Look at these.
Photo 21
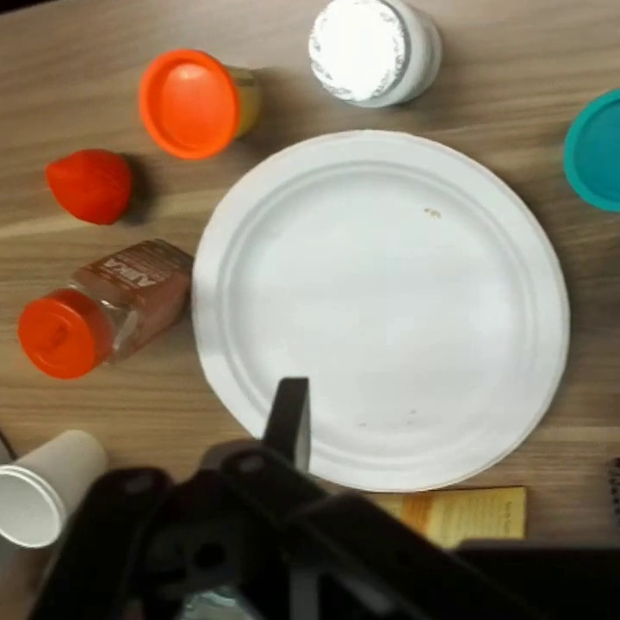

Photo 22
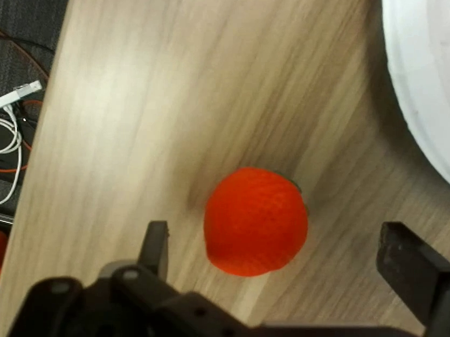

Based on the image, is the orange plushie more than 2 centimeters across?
Yes.
